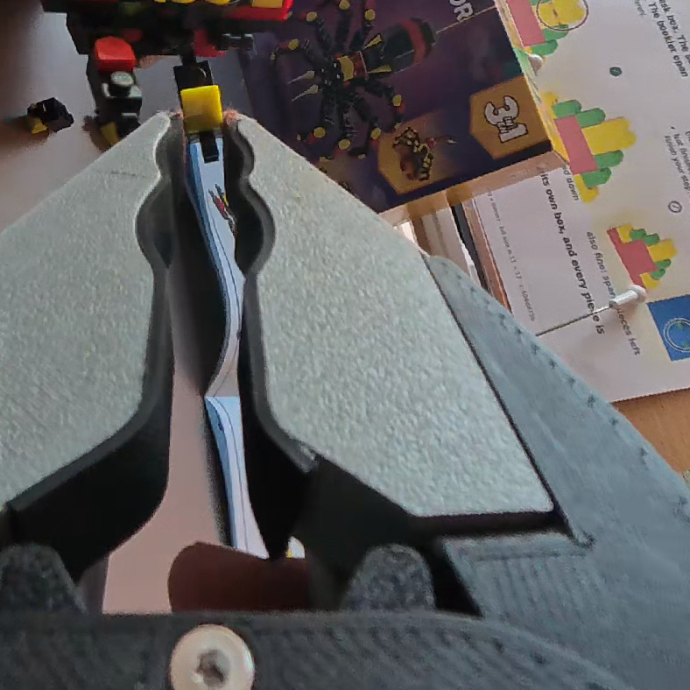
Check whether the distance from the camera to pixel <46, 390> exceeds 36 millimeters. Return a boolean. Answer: true
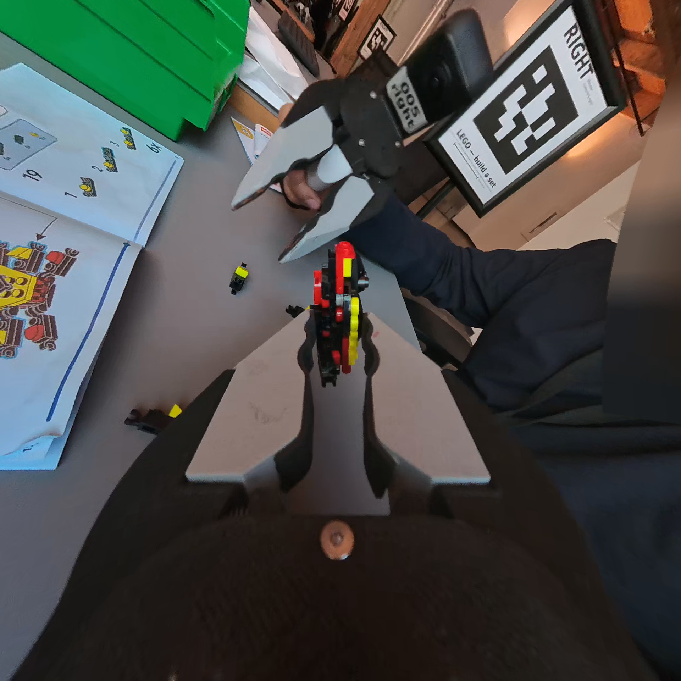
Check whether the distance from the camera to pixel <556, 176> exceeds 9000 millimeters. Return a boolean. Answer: false
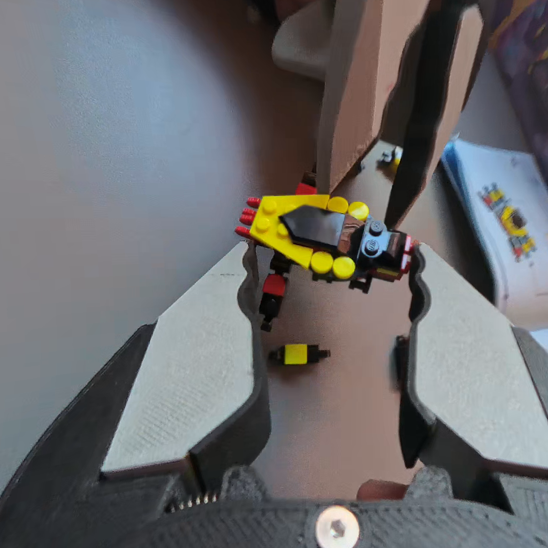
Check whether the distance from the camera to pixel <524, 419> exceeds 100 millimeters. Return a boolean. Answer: false
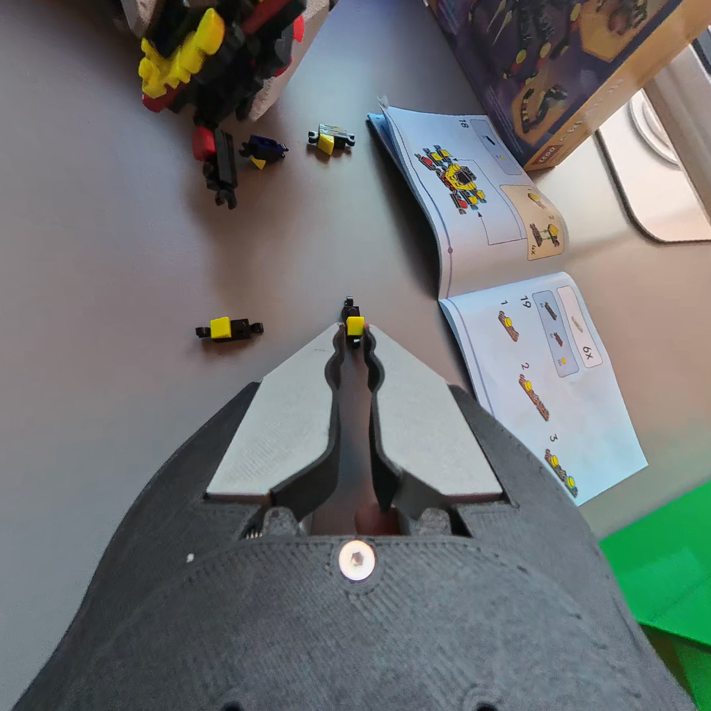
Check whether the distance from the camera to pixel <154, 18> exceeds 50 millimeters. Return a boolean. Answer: true
